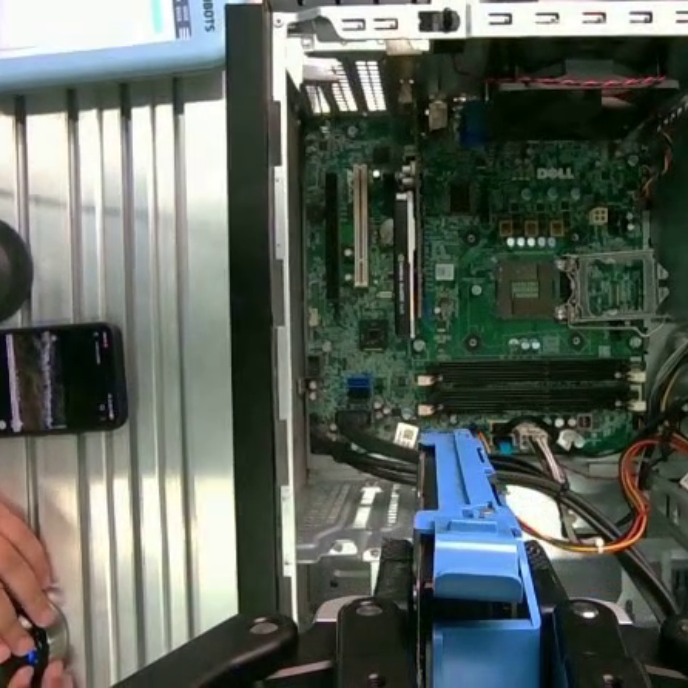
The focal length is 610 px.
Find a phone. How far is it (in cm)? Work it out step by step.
Position in the image: (22, 380)
Endpoints: (25, 329), (32, 434)
Span in pixels = √((32 - 25)² + (434 - 329)²) = 105 px
True span ≈ 7.7 cm
Distance from the camera = focal length × true span / span in pixels = 610 × 7.7 / 105 = 44.7 cm
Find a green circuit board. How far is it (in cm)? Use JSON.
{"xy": [506, 210], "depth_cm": 44.0}
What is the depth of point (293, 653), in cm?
10.2
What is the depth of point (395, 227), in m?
0.372
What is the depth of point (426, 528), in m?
0.144
